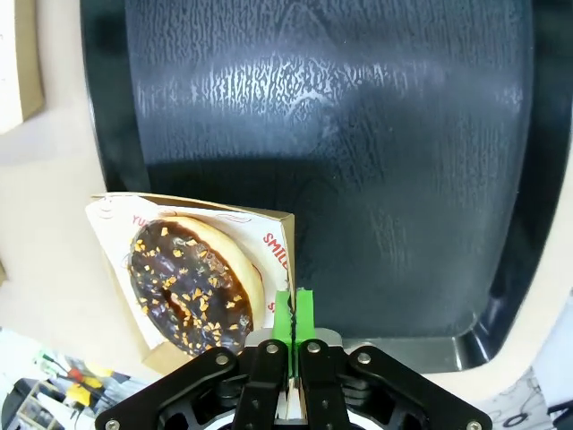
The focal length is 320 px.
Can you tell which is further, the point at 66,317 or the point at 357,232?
the point at 66,317

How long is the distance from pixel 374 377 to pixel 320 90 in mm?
144

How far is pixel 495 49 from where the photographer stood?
0.14m

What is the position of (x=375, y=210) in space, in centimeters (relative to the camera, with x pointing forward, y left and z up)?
(19.6, -5.4, 0.8)

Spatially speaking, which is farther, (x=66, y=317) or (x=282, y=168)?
(x=66, y=317)

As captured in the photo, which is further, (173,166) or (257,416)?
(173,166)

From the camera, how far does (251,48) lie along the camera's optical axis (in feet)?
0.53

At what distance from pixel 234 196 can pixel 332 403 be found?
0.15 metres

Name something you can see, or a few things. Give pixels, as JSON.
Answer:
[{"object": "paper-lined box", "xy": [279, 235]}]

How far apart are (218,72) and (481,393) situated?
0.40 m

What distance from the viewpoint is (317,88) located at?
16.8 centimetres

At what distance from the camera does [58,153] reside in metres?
0.22

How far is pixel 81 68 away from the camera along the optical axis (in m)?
0.18

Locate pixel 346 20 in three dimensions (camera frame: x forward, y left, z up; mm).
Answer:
(148, -31, 108)

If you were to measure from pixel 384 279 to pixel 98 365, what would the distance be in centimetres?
38.9

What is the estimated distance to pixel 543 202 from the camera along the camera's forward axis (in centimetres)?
15.9

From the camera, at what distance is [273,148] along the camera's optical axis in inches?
7.36

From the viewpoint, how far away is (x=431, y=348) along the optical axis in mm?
239
